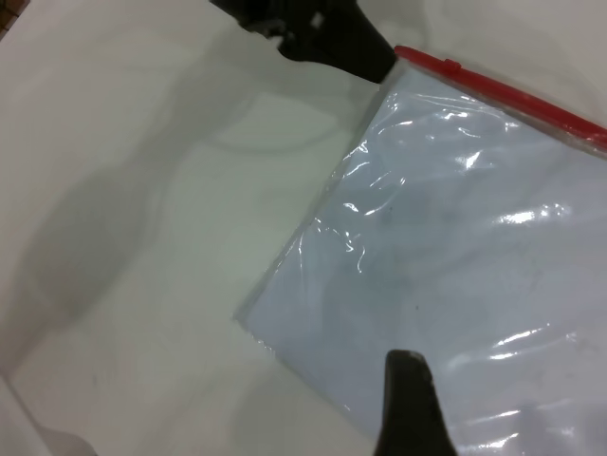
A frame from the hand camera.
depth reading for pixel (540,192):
35 cm.
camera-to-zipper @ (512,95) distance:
37 cm.
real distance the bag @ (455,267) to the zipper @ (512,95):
12 cm.
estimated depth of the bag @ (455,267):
36 cm.
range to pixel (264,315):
41 cm.
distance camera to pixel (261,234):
43 cm.
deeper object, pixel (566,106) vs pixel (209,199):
Pixel (209,199).
